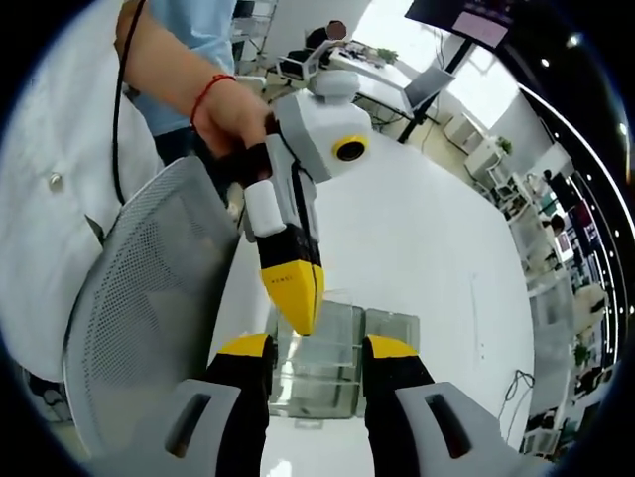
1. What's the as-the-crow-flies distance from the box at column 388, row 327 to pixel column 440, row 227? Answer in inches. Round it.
Around 14 inches
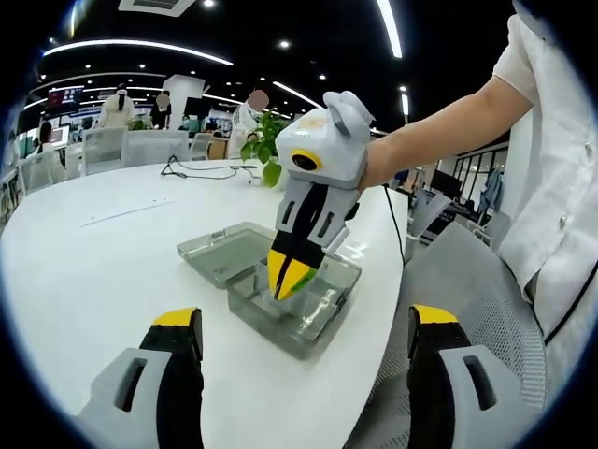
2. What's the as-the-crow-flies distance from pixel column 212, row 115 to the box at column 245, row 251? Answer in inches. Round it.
Around 227 inches
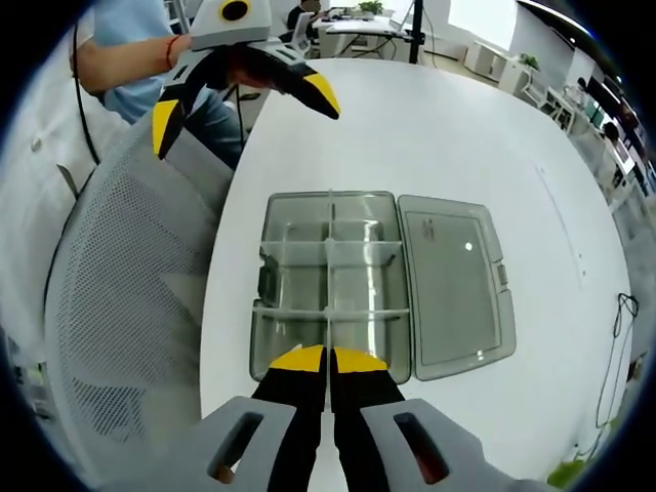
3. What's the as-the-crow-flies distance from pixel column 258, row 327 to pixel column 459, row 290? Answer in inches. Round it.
Around 7 inches
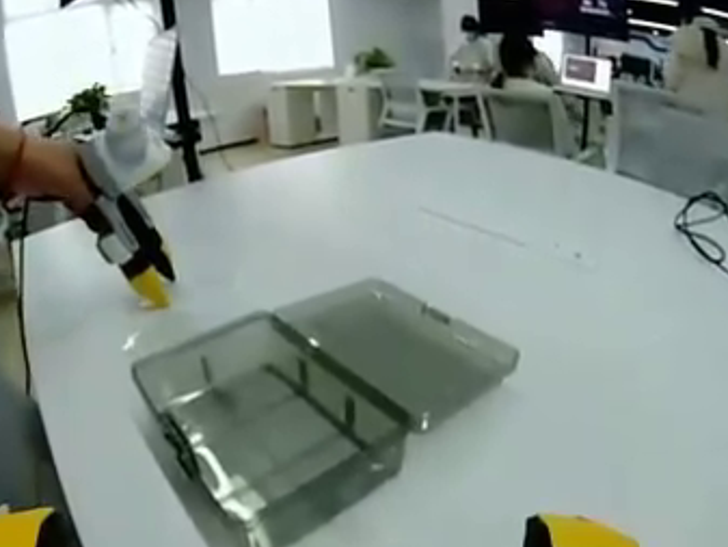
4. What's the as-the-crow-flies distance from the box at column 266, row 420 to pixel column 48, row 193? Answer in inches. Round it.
Around 11 inches
